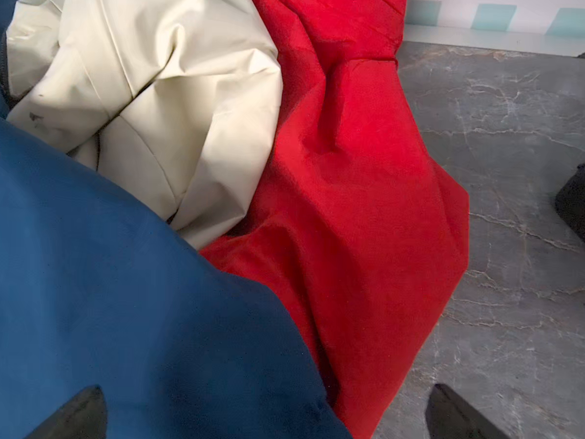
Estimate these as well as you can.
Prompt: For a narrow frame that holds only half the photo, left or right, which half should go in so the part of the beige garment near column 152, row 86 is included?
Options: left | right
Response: left

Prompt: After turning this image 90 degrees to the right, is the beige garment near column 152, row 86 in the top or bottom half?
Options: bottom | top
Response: top

